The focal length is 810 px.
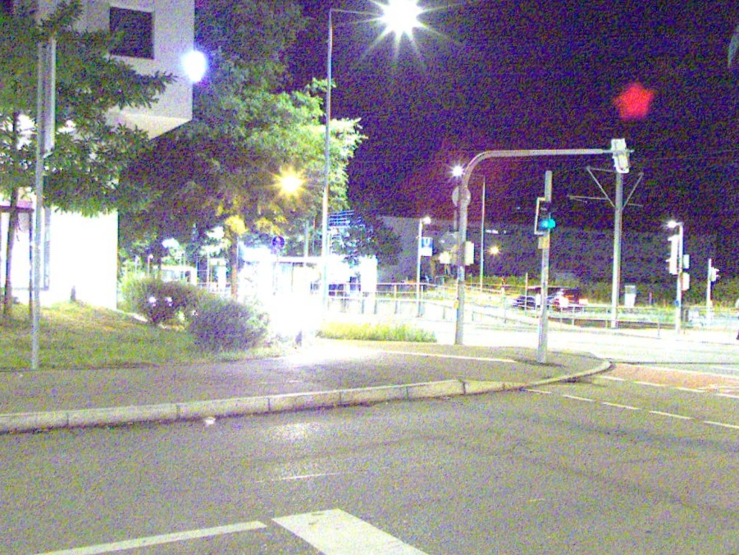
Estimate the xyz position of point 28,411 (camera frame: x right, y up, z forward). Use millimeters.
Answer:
(-3045, -1151, 6911)

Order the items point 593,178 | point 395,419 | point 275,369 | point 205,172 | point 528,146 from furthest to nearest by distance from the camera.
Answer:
point 593,178, point 205,172, point 528,146, point 275,369, point 395,419

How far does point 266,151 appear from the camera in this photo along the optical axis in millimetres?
29956

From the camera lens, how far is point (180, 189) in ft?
104

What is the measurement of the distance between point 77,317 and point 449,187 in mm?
11275

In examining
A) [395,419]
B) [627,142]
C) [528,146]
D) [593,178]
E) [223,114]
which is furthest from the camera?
[593,178]

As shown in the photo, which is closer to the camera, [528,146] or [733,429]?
[733,429]

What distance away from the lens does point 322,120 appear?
93.4 feet

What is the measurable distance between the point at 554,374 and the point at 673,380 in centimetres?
170

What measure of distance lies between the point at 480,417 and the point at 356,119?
84.3 feet

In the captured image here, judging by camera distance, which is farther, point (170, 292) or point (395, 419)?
point (170, 292)

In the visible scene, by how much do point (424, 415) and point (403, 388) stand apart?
1.64 meters

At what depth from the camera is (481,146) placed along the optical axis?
905 inches

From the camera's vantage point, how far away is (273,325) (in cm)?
1343

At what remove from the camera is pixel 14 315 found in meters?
13.8

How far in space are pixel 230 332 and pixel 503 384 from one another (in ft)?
13.3

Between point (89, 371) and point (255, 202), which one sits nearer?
point (89, 371)

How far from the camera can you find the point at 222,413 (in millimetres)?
8019

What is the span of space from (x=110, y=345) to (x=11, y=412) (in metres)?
4.55

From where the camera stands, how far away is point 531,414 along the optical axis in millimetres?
8822

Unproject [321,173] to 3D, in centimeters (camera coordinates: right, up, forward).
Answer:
(-177, 352, 2852)

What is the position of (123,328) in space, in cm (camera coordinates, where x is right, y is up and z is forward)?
(-412, -83, 1312)

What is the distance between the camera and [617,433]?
8.05 m
